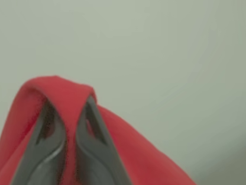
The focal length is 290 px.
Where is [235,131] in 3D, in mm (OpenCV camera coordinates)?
(379, 132, 1060)

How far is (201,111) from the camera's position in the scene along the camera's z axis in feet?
3.168

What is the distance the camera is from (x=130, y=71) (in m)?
0.740

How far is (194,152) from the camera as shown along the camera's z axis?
3.248 ft

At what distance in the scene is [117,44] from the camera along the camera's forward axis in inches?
27.54

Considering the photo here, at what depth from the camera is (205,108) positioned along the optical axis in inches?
38.08

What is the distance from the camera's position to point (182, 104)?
2.993ft

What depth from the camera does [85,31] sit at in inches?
25.32

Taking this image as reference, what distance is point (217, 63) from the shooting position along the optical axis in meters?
0.964

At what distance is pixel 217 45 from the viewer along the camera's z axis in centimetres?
97.1
